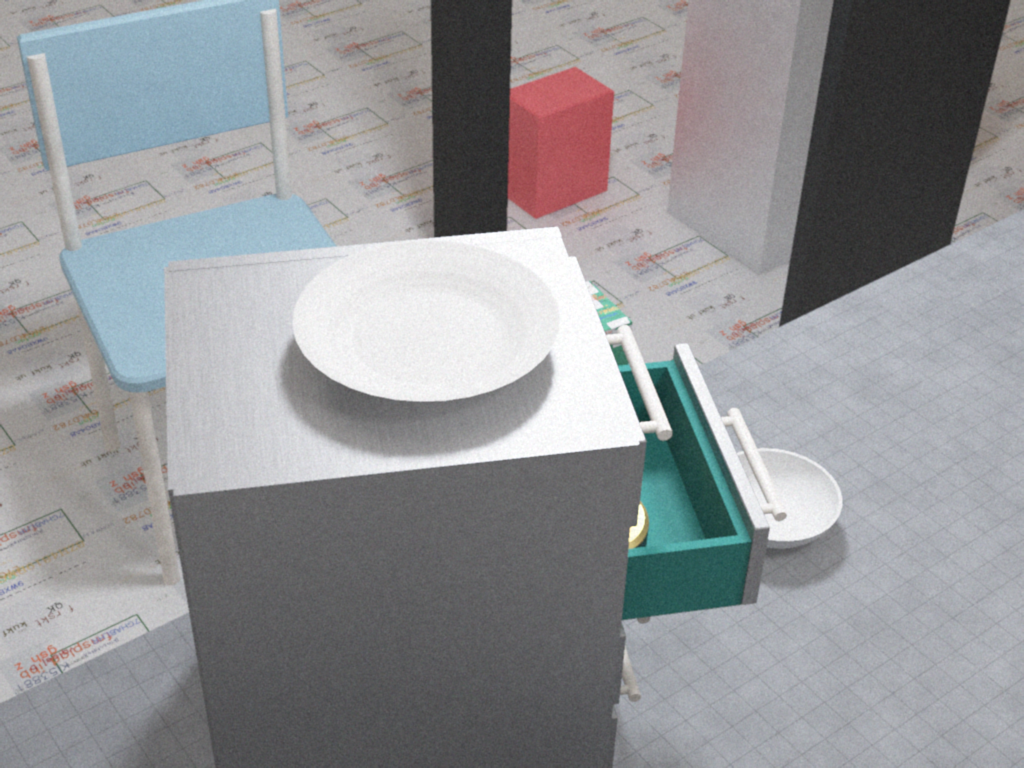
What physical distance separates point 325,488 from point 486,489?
4.26 inches

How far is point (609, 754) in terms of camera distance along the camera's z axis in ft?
4.133

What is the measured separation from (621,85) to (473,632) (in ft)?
10.132

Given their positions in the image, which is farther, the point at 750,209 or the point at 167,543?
the point at 750,209

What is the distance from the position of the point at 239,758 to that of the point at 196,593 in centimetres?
18.5

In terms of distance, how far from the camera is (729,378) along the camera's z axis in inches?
67.97

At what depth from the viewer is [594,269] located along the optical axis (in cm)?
335.6

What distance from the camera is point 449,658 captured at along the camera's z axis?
1114 millimetres

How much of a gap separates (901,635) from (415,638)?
559 mm

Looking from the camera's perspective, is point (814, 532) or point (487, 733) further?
point (814, 532)

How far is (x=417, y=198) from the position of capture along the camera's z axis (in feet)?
11.697

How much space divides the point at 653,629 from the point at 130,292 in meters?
1.350

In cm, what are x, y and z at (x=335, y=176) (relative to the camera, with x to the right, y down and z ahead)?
(-42.5, -50.0, 363.3)

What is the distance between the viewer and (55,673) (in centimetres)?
244.8

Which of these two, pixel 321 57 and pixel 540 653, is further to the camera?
pixel 321 57

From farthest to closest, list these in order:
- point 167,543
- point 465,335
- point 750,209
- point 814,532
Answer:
point 750,209 → point 167,543 → point 814,532 → point 465,335

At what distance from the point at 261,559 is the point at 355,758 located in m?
0.236

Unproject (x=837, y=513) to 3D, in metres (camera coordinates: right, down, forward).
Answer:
(0.324, 0.129, 1.504)

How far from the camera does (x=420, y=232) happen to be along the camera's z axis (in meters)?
3.455

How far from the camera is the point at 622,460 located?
1018 mm

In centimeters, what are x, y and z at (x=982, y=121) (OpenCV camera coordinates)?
(121.8, -67.9, 390.4)

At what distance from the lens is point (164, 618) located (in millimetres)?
2543

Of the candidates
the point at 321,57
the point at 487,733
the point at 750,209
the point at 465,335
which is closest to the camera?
the point at 465,335
